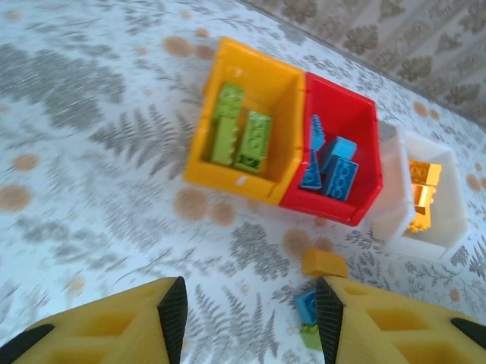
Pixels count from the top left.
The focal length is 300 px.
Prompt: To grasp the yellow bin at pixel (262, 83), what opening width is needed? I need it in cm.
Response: Approximately 11.9 cm.

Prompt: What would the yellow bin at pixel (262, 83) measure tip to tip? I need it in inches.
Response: Approximately 7.1 in.

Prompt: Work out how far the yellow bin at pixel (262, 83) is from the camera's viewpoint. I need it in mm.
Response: Around 410 mm.

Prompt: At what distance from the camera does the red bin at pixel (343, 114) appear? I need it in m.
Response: It's roughly 0.446 m from the lens.

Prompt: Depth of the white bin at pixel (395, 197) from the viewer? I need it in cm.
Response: That's 40.6 cm.

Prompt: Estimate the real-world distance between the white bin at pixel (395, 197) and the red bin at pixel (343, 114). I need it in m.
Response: approx 0.143 m

